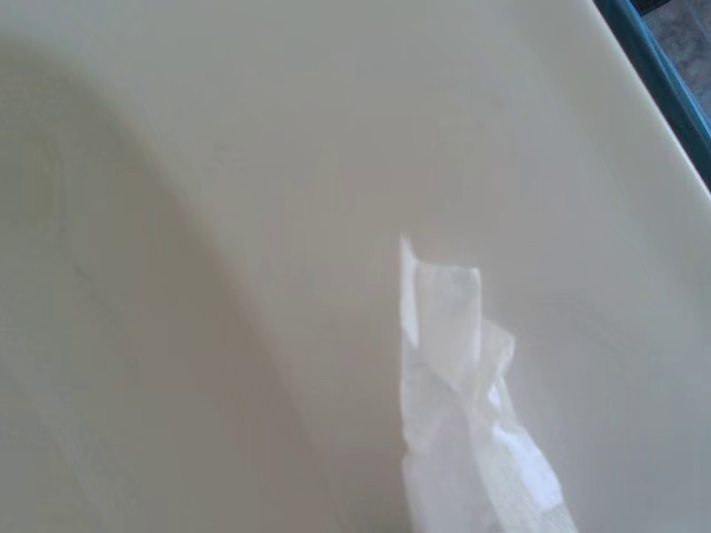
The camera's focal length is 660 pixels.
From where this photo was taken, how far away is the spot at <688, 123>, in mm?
Close to 609 millimetres.
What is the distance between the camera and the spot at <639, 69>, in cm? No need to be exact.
The depth is 63 centimetres.
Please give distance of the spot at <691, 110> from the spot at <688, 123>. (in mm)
Somewhere around 13 millimetres.
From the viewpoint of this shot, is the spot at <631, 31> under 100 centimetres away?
Yes
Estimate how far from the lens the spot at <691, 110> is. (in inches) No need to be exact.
It's 24 inches away.
